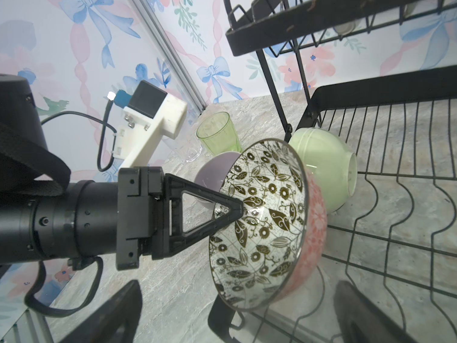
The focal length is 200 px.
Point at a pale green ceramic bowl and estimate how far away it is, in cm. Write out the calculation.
Position in the image: (325, 154)
Edges: (310, 128), (348, 197)
Size in the image = √((348 − 310)² + (197 − 128)²) = 79 px
Physical size ≈ 8.8 cm
Depth = focal length × physical size ÷ size in the image = 200 × 8.8 ÷ 79 = 22.3 cm
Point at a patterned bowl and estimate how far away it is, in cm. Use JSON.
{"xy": [264, 250], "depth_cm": 20.2}
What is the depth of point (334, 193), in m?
0.229
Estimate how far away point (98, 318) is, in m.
0.071
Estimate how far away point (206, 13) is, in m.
0.552
